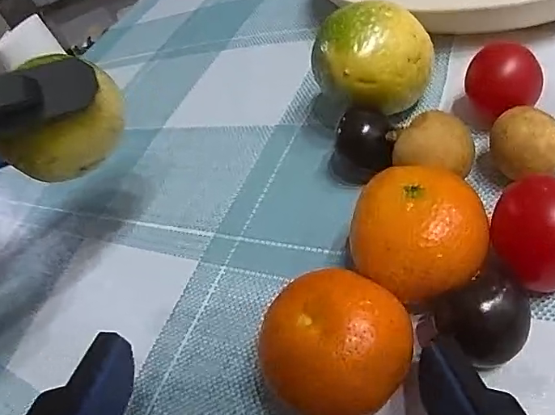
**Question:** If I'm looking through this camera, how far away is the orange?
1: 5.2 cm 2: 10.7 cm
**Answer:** 2

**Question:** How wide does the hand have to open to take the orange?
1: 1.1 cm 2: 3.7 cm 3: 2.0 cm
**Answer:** 2

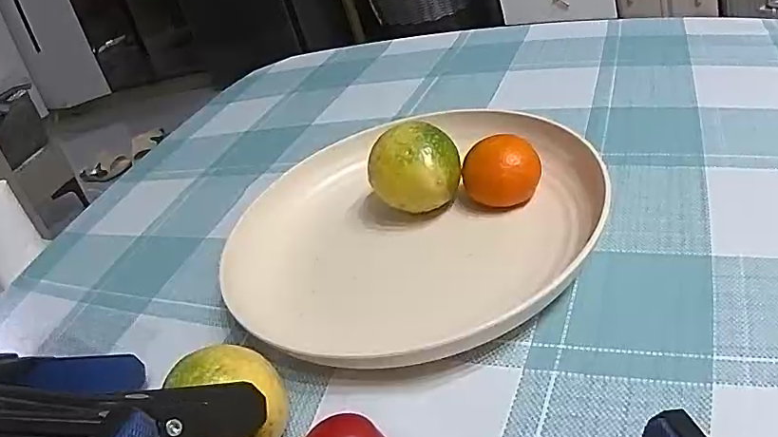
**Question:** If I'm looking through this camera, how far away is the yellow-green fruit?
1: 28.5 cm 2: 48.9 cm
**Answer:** 1

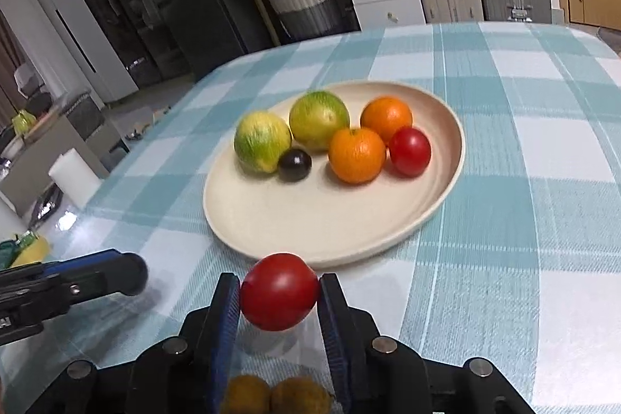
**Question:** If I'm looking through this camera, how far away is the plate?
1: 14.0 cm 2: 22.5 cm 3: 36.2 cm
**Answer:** 2

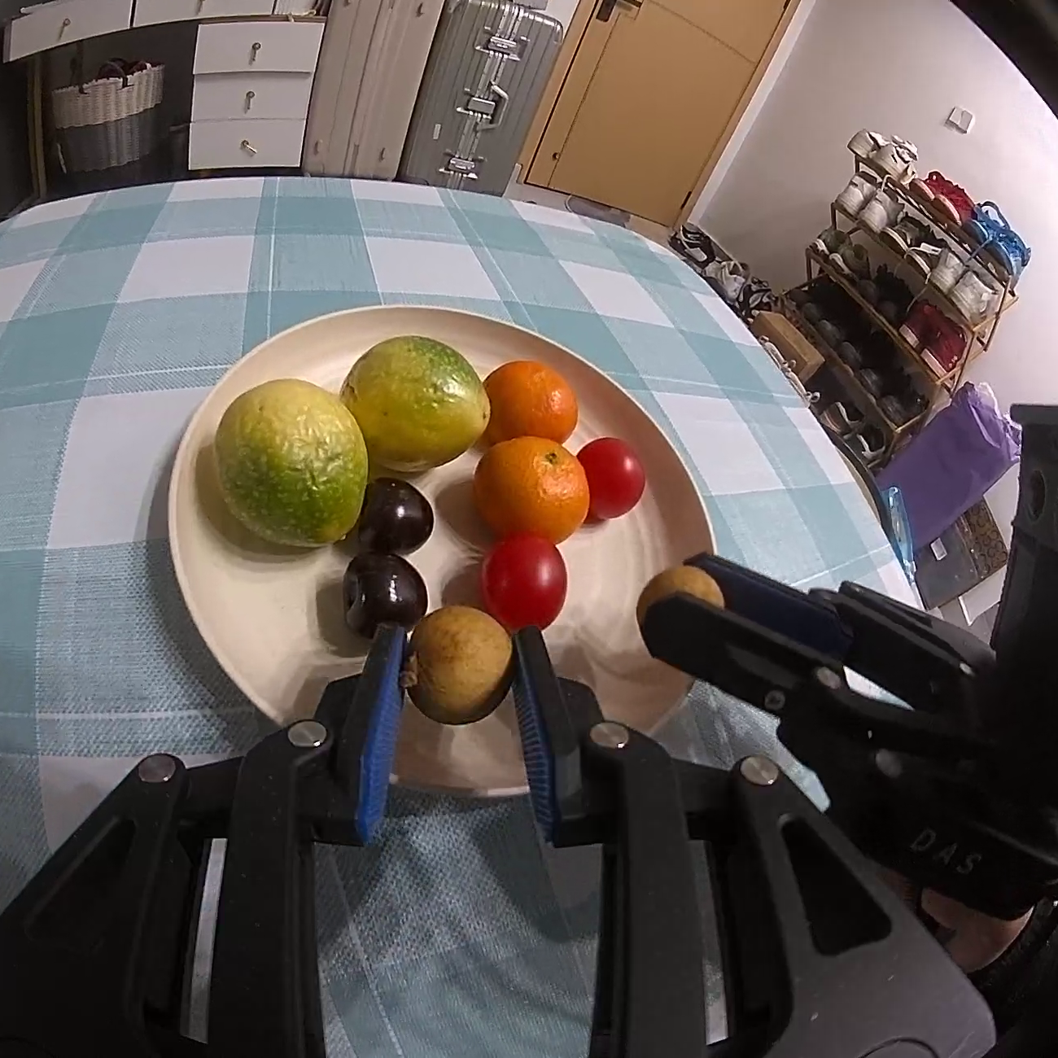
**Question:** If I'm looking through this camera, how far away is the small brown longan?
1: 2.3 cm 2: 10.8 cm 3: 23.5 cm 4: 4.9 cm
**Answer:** 2

